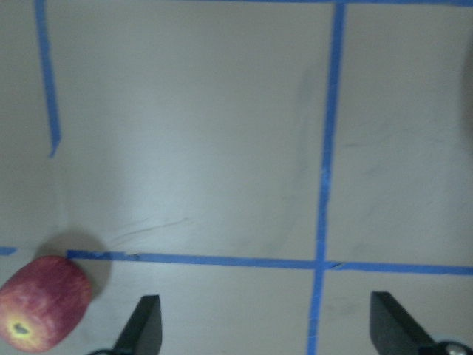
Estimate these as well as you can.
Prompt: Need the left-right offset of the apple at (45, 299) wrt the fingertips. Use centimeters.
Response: left 17.6

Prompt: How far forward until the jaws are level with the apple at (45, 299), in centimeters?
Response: 12.4

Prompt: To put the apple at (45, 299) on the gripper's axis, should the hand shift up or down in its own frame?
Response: down

